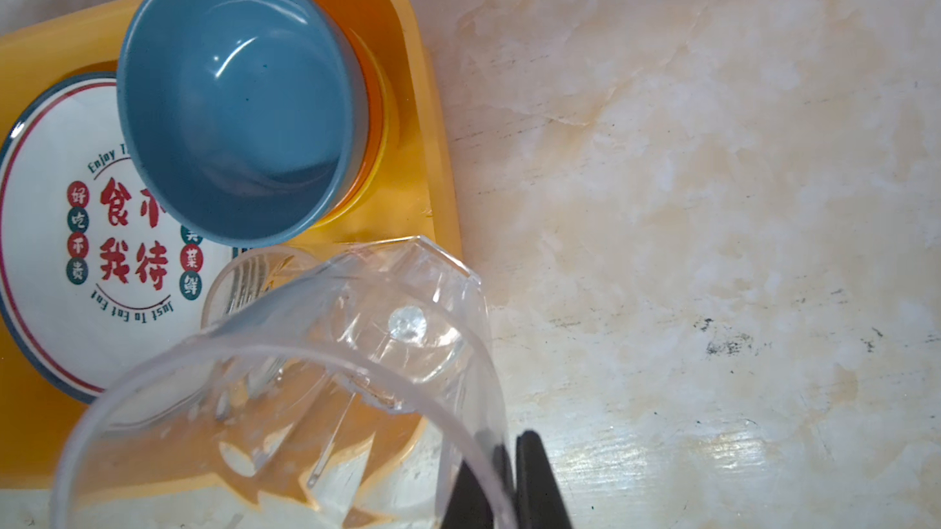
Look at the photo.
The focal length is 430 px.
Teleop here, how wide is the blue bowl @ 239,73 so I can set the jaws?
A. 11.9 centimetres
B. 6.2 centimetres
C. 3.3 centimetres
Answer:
A
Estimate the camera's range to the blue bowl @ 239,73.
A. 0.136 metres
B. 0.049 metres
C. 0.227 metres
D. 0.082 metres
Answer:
C
